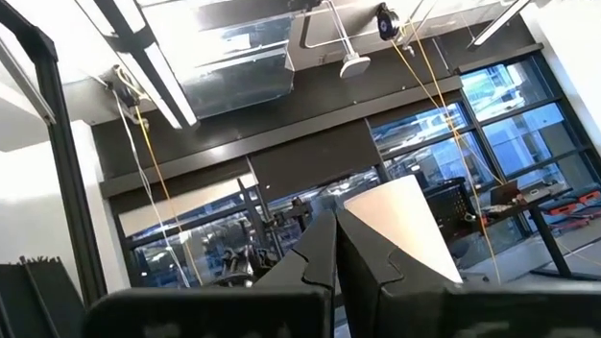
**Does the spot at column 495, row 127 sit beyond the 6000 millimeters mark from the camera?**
No

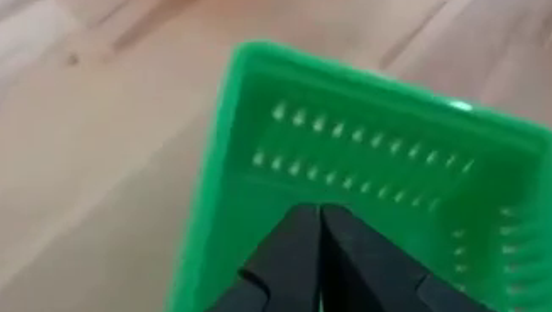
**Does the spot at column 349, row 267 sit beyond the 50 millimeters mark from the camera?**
Yes

